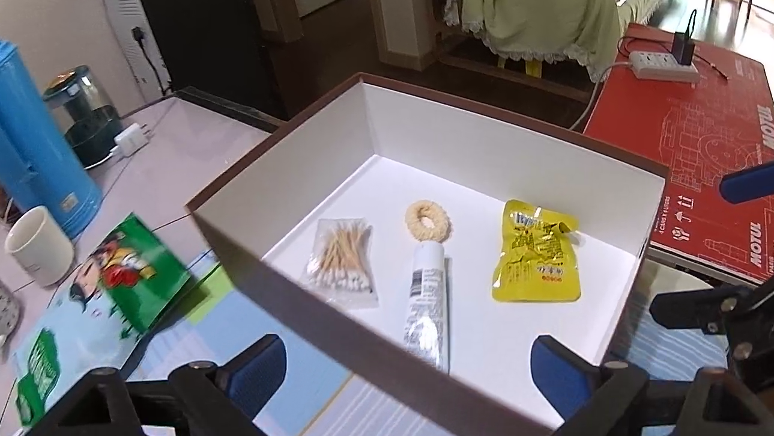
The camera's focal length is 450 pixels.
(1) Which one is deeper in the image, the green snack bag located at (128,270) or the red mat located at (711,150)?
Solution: red mat
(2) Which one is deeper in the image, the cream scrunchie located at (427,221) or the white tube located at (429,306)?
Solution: cream scrunchie
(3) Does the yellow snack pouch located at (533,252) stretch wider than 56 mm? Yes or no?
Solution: yes
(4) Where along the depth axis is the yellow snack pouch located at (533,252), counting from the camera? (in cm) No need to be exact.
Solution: 41
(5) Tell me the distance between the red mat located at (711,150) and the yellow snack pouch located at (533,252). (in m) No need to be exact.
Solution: 0.49
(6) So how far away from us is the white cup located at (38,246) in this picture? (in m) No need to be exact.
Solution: 0.43
